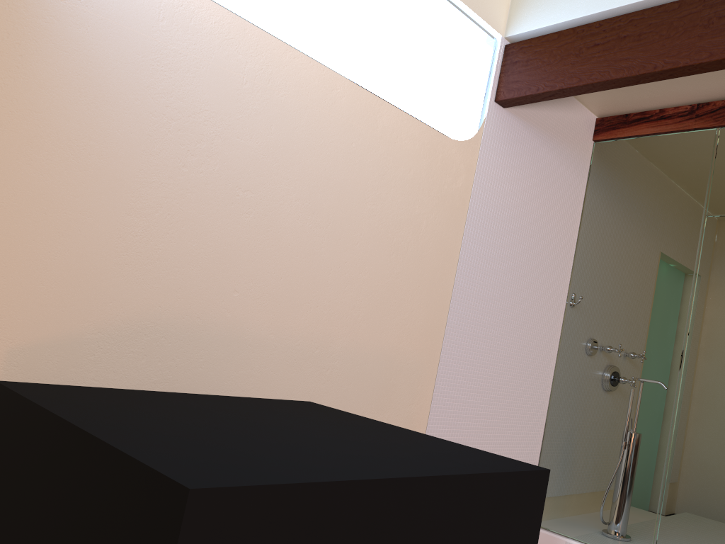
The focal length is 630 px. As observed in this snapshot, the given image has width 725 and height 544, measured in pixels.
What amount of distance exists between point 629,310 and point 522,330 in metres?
0.59

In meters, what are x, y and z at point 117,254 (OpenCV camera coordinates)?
(-0.69, -0.12, 1.78)

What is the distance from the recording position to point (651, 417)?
126 inches

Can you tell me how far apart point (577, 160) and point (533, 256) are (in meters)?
0.71

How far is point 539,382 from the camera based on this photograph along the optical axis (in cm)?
349

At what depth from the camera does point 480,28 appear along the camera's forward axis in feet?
9.70

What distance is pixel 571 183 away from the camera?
141 inches

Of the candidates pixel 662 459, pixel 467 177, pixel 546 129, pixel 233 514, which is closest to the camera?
pixel 233 514

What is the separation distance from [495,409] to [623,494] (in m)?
0.79

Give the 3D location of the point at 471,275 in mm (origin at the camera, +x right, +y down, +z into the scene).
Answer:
(513, -100, 2960)

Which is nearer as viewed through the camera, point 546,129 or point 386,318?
point 386,318

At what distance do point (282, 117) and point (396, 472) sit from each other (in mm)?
1478

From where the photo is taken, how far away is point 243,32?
204 cm

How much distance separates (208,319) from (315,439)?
89cm

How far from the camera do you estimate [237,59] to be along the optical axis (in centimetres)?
202

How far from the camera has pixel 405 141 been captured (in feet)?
8.51

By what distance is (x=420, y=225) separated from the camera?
268cm

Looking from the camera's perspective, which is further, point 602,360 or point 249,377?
point 602,360

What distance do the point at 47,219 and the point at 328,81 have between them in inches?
44.2

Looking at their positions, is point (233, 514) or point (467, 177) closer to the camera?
point (233, 514)

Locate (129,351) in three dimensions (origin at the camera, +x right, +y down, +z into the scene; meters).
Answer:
(-0.68, 0.16, 1.82)

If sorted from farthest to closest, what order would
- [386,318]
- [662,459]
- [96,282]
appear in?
[662,459], [386,318], [96,282]

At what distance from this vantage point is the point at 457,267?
288cm
